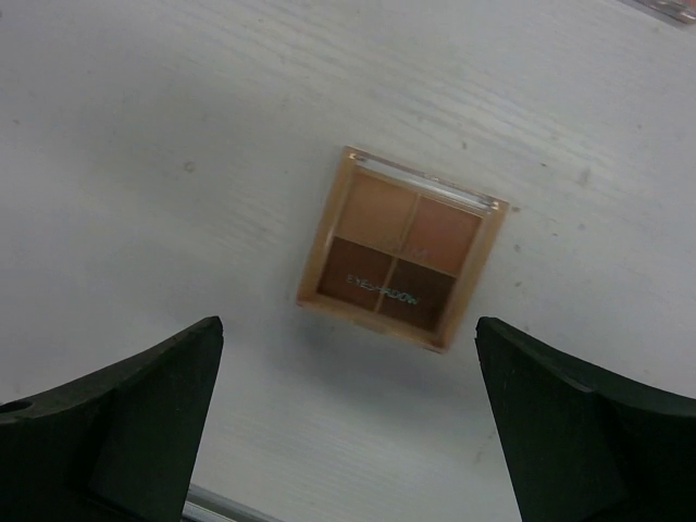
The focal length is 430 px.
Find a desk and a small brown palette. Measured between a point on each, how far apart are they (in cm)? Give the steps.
Desk: at (163, 98), depth ~ 17.0 cm
Small brown palette: at (400, 248), depth ~ 17.4 cm
Offset in the image plane ~ 11.3 cm
Depth offset = 17.4 - 17.0 = 0.4 cm
Distance = sqrt(offset in the image plane**2 + depth offset**2) = sqrt(11.3**2 + 0.4**2) = 11.3 cm
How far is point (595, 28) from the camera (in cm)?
15.6
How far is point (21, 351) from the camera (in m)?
0.199
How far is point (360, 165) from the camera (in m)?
0.169
